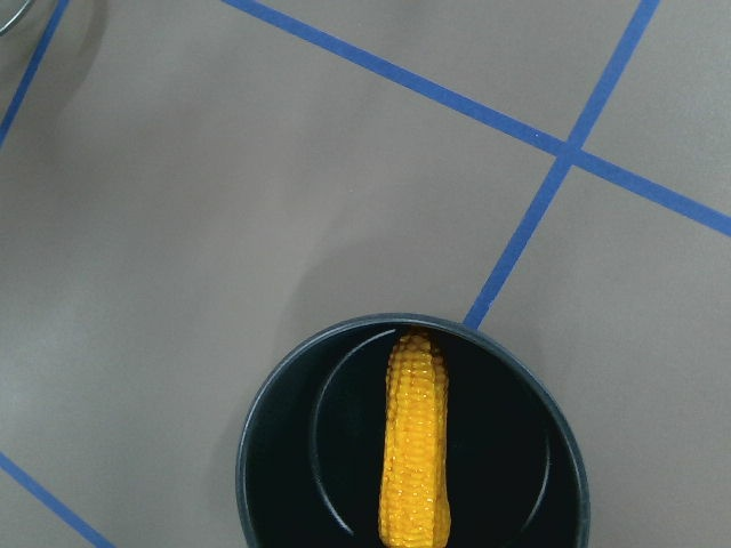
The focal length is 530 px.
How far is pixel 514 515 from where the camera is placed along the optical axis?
317mm

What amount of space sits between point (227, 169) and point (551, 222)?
0.22m

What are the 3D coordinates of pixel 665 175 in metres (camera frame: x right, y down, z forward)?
(0.175, -0.057, 0.307)

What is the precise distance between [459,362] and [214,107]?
24.9 cm

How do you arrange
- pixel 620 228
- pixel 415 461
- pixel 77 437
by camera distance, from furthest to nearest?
pixel 77 437 → pixel 620 228 → pixel 415 461

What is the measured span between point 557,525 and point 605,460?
56 mm

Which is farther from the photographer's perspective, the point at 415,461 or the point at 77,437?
the point at 77,437

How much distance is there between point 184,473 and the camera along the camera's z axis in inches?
14.91

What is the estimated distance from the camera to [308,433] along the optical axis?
1.133 ft

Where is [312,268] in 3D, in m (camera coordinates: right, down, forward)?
(-0.036, -0.002, 0.359)

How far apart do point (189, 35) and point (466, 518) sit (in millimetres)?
386

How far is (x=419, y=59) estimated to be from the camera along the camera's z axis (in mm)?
346

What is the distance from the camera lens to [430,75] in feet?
1.13

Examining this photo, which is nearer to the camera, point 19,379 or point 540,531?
point 540,531

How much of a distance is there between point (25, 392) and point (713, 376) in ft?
1.58

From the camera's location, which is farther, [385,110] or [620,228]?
[385,110]

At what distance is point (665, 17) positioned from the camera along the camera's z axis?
309 mm

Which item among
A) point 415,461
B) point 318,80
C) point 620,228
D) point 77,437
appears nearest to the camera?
point 415,461

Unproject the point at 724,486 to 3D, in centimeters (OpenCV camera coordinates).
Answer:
(20.1, 12.0, 29.3)

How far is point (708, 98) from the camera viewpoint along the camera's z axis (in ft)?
0.99

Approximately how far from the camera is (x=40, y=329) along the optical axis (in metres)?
0.41

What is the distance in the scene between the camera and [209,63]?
0.39m

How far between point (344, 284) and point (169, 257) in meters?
0.14
